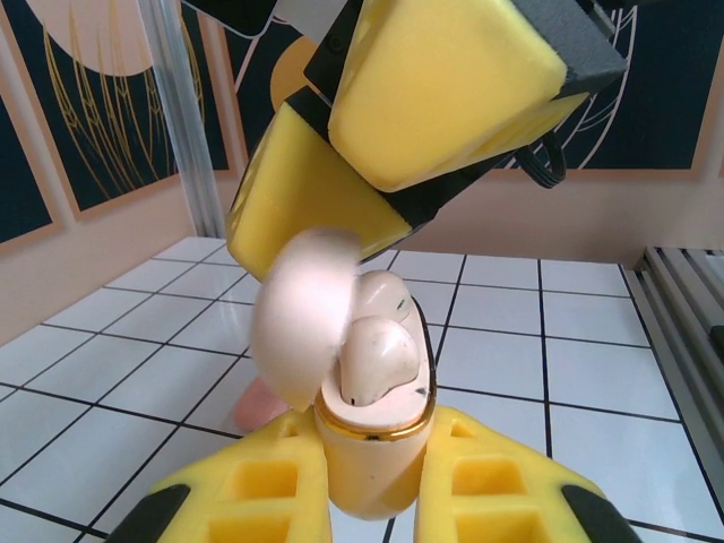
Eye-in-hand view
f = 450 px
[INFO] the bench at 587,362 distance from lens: 42.1 cm.
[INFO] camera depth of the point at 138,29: 68.3 cm.
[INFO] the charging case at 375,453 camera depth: 7.2 cm.
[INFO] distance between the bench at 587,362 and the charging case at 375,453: 41.2 cm.
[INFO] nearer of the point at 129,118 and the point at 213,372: The point at 213,372.
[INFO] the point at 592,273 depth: 57.5 cm.
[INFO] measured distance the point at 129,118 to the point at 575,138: 65.2 cm.
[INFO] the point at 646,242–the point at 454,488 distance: 69.0 cm.
